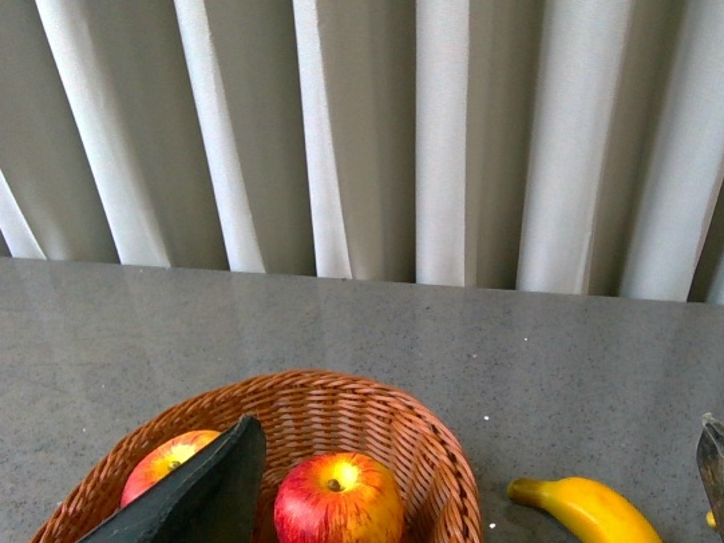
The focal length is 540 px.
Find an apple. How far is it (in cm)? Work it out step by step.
Position in the image: (337, 503)
Endpoints: (273, 520), (403, 520)
Size in pixels = 403 - 273 = 130 px
Real size ≈ 7.2 cm
Depth = focal length × real size / size in pixels = 540 × 7.2 / 130 = 29.9 cm
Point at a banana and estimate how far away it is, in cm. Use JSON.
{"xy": [622, 542], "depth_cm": 32.7}
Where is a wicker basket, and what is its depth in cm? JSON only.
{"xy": [313, 412], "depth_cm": 40.5}
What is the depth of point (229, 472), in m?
0.08
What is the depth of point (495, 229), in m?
0.67
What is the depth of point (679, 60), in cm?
54.3
